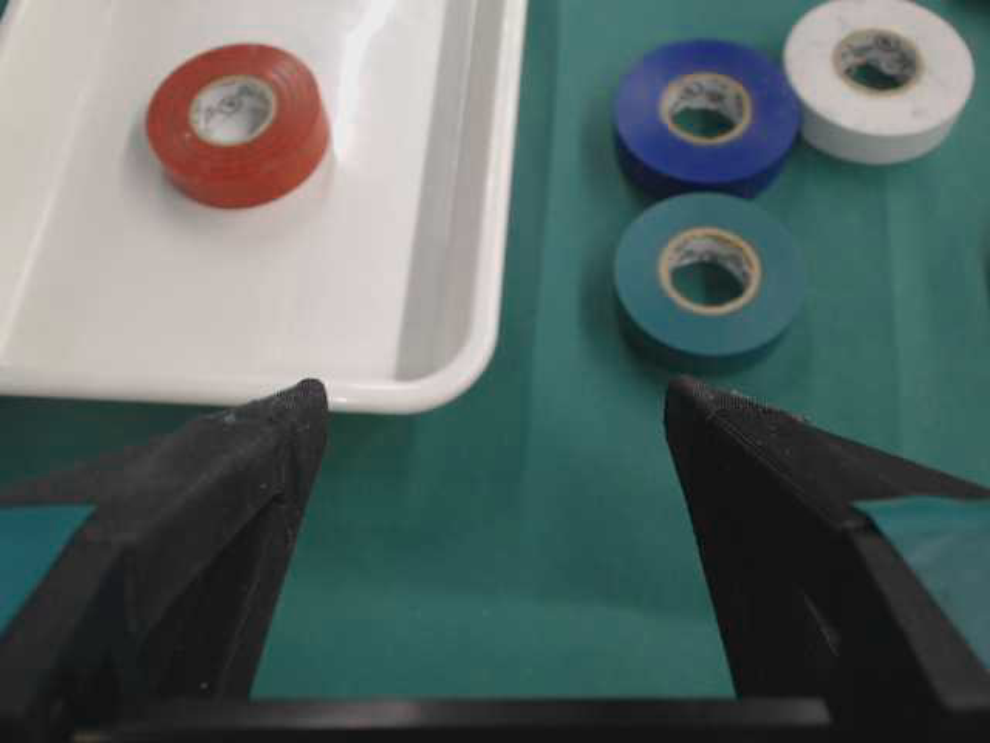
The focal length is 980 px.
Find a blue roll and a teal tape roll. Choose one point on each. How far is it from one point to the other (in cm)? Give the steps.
Blue roll: pixel (723, 78), depth: about 41.2 cm
Teal tape roll: pixel (720, 231), depth: about 38.0 cm
Offset across the image: about 6.9 cm
Depth offset = 41.2 - 38.0 = 3.2 cm
Straight-line distance = sqrt(offset across the image^2 + depth offset^2) = sqrt(6.9^2 + 3.2^2) = 7.6 cm
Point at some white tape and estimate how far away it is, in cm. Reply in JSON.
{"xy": [882, 73], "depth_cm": 43.1}
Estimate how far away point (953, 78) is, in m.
0.405
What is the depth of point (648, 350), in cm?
37.2
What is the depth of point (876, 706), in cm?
9.5
